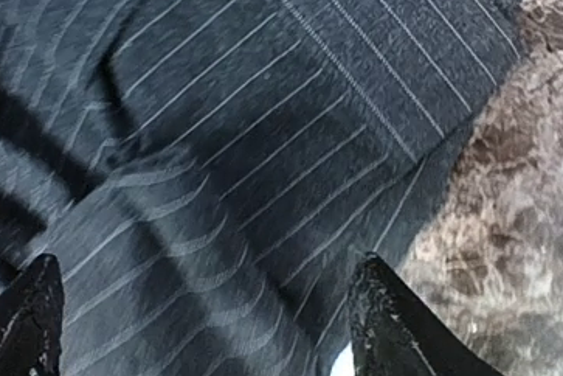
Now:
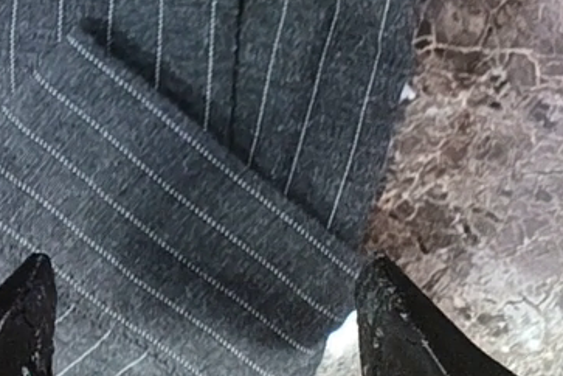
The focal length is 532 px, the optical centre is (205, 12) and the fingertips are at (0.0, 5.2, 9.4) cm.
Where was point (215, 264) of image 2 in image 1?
[413, 17]
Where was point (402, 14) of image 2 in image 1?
out of view
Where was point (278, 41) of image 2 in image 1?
out of view
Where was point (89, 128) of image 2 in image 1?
out of view
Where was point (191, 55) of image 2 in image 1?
out of view
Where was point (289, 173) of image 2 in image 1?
out of view
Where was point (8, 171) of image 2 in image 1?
out of view
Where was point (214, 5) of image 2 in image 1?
out of view
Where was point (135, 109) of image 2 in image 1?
out of view
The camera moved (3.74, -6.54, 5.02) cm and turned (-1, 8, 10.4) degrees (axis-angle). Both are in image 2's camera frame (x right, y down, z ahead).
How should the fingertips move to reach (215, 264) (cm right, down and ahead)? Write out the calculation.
Match in image 1: (413, 17)
Lens distortion: large, but it mostly cancels out here
Corrected for the turn = (413, 17) rotated by (1, -8, -10.4) degrees = (329, -22)
Parallax in y = -22 - 264 = -286 px
Pixels from centre = -22 - 12 = -34 px
Depth = (focal length * move down - pixels from centre * move ahead) / parallax = (532 * (-6.54) - (-34) * 5.02) / (-286) = (-3479.28 - (-170.68)) / (-286) = -3308.6 / (-286) = 11.6 cm
Right of the camera ≈ 0.2 cm
Down from the camera ≈ 5.9 cm
From the fingertips = (right, down, depth) - fingertips = (0.2, 5.9, 11.6) - (0.0, 5.2, 9.4) = (0.2, 0.7, 2.2) cm
Between the fingers? no
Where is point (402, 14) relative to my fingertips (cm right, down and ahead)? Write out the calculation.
Match in image 1: out of view, so can't triangulate
Estimated depth ≈ 9.7 cm
Right of the camera ≈ 3.8 cm
Down from the camera ≈ 0.1 cm
From the fingertips = (right, down, depth) - fingertips = (3.8, 0.1, 9.7) - (0.0, 5.2, 9.4) = (3.8, -5.1, 0.3) cm
Between the fingers? no
